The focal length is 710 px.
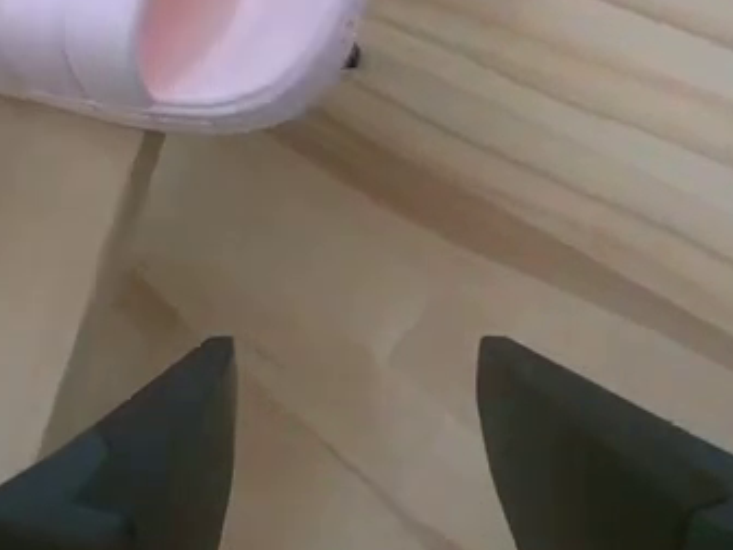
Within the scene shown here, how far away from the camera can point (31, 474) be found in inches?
2.44

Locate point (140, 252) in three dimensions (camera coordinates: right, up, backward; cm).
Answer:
(-13.4, 1.3, -40.7)

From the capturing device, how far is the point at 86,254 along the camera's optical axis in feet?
0.775

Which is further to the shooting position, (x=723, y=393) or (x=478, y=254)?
(x=478, y=254)

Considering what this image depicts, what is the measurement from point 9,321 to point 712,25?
0.332m

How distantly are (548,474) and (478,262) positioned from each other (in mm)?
262

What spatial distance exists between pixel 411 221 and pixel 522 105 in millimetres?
80

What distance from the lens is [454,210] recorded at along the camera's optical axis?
13.96 inches

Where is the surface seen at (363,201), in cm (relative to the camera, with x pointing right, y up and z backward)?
(-0.3, 3.8, -37.1)

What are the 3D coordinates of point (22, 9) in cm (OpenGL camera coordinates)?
(-10.2, 7.8, -19.7)

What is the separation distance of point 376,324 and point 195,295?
0.350 feet

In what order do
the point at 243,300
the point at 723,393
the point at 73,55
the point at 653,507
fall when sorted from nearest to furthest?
the point at 653,507 < the point at 73,55 < the point at 723,393 < the point at 243,300

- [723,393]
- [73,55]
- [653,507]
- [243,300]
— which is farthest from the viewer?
[243,300]

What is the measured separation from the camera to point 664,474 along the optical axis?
6.8 cm

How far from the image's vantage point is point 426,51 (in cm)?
38.3

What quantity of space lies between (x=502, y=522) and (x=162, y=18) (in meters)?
0.244

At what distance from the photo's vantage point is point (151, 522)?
0.199ft

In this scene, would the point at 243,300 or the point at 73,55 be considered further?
the point at 243,300

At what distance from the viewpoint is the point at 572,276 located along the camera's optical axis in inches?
12.98

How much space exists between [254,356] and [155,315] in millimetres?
68

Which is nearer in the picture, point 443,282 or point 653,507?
point 653,507

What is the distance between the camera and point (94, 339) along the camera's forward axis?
236mm

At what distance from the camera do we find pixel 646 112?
0.338 meters
